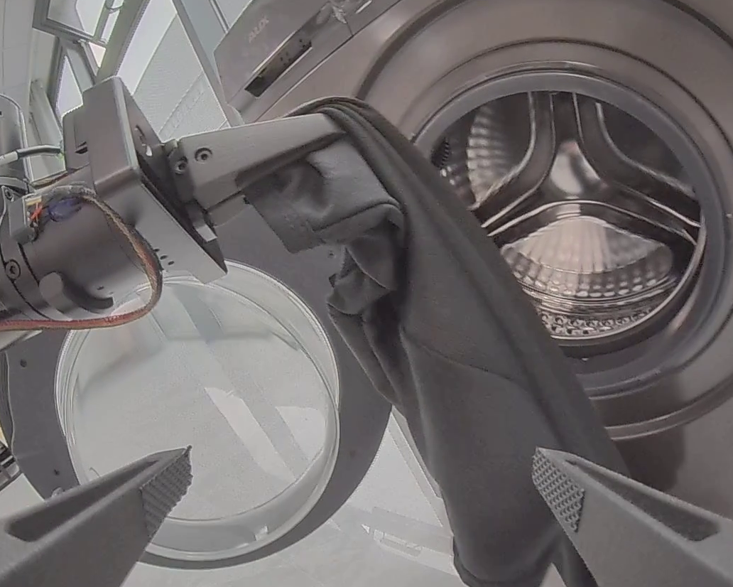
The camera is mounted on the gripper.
For this photo, is pixel (404, 249) or pixel (525, 120) closer to the camera? Reply in plain English.
Answer: Measured from the camera, the closer of pixel (404, 249) and pixel (525, 120) is pixel (404, 249).
How far off is pixel (598, 347) from whoever took this picture? Use centimeters. Reply in plain English.
Answer: Measured from the camera, pixel (598, 347) is 37.9 cm away.
how far away is pixel (157, 197) from the camera in this shot
Use centimeters. Reply in plain English.
Answer: Measured from the camera, pixel (157, 197) is 11.6 cm away.
Pick the nearer of pixel (50, 426) and pixel (126, 18). Reply in plain English.
Answer: Between pixel (50, 426) and pixel (126, 18), the one more in the foreground is pixel (50, 426).
Under 20 cm from the camera, pixel (134, 202)?
Answer: Yes.
dist pixel (126, 18) to pixel (404, 249)? Use centimeters. Reply in plain English.
Answer: The distance from pixel (126, 18) to pixel (404, 249) is 250.3 cm.
